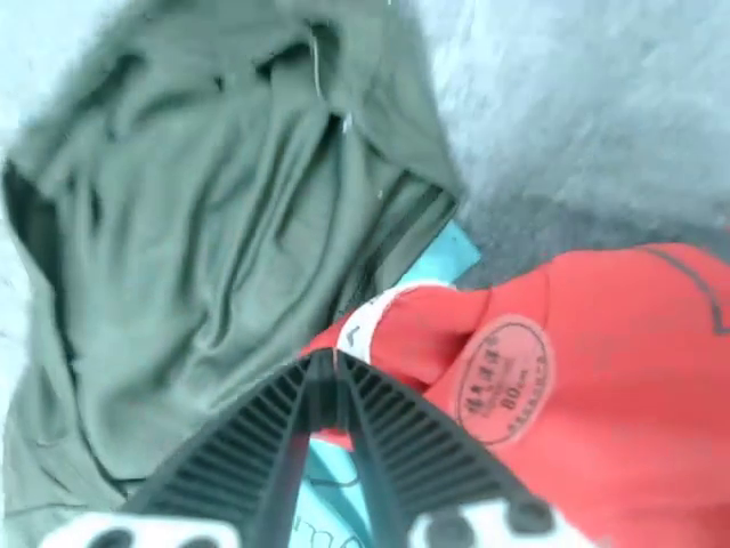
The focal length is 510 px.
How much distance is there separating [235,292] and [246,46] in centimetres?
9.7

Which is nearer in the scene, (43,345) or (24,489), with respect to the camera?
(43,345)

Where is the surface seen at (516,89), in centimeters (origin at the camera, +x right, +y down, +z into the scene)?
(6.4, -7.8, 21.8)

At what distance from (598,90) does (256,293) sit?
16.3 centimetres

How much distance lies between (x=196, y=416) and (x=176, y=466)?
0.129m

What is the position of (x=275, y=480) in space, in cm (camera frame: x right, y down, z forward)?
(-1.5, 3.5, 8.8)

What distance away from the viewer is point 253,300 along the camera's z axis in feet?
0.645

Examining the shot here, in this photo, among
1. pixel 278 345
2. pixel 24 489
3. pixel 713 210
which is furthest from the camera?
pixel 24 489

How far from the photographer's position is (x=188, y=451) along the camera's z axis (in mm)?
92

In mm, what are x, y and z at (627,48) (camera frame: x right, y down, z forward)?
(109, -93, 212)

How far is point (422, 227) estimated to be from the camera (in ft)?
0.721

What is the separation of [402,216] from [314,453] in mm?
113

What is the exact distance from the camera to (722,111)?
0.211m

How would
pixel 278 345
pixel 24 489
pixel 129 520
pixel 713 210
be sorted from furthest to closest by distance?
1. pixel 24 489
2. pixel 713 210
3. pixel 278 345
4. pixel 129 520

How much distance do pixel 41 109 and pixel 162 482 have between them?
0.751 ft

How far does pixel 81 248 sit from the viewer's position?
20.1 cm

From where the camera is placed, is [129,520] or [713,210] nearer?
[129,520]

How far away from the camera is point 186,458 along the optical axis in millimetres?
91

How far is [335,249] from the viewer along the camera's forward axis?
0.635 ft

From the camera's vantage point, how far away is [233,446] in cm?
9.5

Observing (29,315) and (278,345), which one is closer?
(278,345)

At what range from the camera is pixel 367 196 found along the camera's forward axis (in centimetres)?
19.6

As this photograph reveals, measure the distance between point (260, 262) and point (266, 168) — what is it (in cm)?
3.5
